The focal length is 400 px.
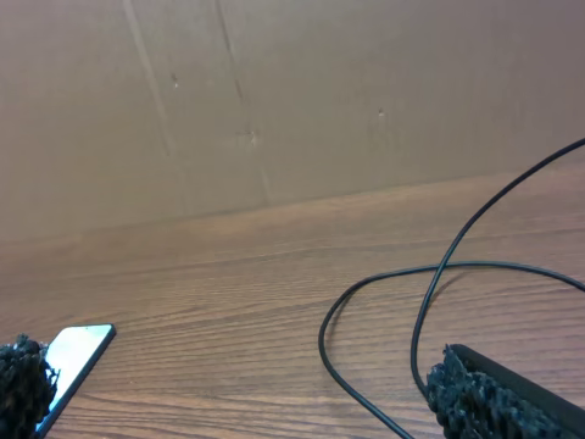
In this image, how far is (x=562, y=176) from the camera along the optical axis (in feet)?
1.74

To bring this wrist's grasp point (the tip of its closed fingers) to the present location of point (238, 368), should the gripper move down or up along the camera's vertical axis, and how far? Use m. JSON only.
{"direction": "down", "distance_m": 0.098}

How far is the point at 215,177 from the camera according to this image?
650 millimetres

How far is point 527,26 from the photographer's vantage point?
0.50 metres

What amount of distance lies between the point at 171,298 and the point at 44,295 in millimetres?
230

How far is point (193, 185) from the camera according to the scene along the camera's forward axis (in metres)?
0.66

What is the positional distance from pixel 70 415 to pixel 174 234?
1.118ft

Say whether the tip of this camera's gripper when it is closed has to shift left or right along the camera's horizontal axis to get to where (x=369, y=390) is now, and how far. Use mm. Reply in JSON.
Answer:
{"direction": "right", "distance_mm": 67}

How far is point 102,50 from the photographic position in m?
0.59

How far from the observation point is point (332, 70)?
55.4 centimetres

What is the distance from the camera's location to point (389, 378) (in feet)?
1.01

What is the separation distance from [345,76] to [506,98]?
0.676 ft

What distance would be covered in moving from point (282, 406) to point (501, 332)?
182 mm

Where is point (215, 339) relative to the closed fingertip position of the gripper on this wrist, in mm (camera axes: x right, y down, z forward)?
(-67, 85, 292)

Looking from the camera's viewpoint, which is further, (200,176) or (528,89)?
(200,176)

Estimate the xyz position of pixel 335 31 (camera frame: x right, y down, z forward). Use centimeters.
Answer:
(5.6, -25.0, 53.2)

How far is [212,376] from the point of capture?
0.34 m

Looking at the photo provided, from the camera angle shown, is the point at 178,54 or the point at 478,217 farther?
the point at 178,54

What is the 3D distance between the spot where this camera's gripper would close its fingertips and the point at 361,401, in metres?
0.23

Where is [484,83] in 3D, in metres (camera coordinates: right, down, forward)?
(0.244, -0.175, 0.533)

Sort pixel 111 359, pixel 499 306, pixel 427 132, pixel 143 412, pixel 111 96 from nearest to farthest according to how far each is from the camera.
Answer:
pixel 143 412 → pixel 499 306 → pixel 111 359 → pixel 427 132 → pixel 111 96

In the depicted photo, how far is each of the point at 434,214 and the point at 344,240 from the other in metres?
0.12

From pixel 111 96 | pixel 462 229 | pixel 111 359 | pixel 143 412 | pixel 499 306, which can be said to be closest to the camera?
pixel 143 412

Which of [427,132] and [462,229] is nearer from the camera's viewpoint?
[462,229]

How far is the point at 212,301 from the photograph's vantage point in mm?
445

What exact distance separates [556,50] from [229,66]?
41.3 cm

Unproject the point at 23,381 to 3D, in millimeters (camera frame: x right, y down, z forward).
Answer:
(-56, 34, 76)
